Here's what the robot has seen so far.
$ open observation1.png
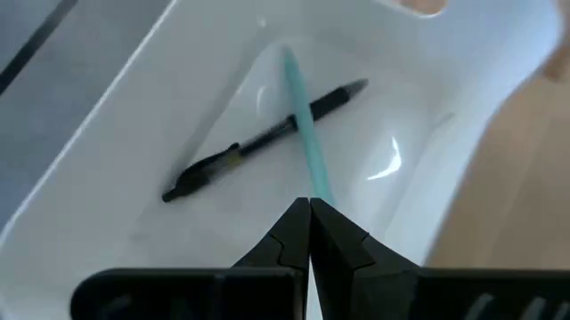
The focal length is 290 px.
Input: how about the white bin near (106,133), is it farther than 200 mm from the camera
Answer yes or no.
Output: No.
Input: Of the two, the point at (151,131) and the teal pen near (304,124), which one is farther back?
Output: The teal pen near (304,124).
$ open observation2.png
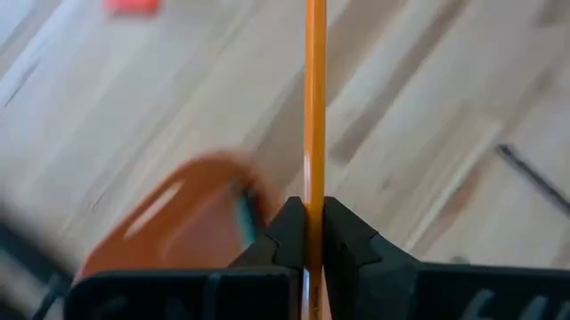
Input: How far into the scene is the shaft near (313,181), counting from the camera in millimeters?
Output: 92 mm.
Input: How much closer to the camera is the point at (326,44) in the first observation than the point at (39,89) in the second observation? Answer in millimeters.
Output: 71 mm.
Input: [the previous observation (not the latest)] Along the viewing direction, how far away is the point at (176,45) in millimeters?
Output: 136 mm.
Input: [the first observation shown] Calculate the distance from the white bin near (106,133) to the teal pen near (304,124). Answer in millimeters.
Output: 106 mm.
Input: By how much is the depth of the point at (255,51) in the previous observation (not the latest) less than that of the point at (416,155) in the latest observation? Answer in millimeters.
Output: 55 mm.
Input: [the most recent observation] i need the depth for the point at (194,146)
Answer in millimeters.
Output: 254 mm.
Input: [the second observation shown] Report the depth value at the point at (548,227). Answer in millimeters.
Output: 242 mm.
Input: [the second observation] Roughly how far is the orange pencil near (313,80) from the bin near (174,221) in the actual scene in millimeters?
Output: 207 mm.
